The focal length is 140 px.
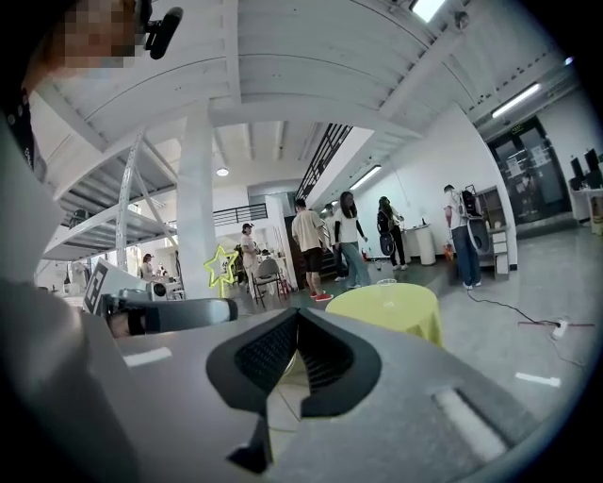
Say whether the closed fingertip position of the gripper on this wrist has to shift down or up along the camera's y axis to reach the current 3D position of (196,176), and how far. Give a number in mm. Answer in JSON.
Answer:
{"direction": "up", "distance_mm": 504}

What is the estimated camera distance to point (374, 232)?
387.9cm

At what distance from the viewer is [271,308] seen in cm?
209.3

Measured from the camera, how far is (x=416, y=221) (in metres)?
2.507

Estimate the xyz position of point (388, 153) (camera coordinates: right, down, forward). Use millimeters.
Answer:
(2091, -1976, 2681)

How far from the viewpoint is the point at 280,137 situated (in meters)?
5.655

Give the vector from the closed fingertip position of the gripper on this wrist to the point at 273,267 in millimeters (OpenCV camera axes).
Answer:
(-409, 432, 2212)

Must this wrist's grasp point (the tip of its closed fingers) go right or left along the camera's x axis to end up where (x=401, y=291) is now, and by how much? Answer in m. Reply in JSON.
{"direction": "right", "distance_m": 0.603}

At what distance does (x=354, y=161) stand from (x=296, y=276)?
104.24 inches

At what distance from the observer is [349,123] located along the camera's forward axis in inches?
59.98

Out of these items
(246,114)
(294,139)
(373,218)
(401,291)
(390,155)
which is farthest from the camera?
(294,139)

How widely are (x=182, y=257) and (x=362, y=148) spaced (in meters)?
2.864

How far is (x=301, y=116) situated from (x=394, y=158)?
2.573 meters

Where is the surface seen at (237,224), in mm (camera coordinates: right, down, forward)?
(-2944, -695, 6552)

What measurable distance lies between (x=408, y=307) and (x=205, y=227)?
4.130 feet

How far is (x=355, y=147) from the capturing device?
7.230ft

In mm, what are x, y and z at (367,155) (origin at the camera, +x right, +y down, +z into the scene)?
(1508, -1810, 2651)

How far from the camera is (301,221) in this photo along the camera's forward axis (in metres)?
2.204

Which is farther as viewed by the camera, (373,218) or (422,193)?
(373,218)

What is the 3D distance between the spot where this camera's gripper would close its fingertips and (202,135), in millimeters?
1505

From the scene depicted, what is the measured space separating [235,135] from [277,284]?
633.2 cm

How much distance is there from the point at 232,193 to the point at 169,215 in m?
3.660

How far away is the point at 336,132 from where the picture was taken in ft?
8.930

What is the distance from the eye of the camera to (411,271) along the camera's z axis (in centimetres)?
208.8

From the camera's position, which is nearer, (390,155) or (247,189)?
(390,155)

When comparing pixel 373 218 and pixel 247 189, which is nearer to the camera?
pixel 373 218

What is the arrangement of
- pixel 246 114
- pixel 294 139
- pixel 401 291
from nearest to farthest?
pixel 401 291
pixel 246 114
pixel 294 139
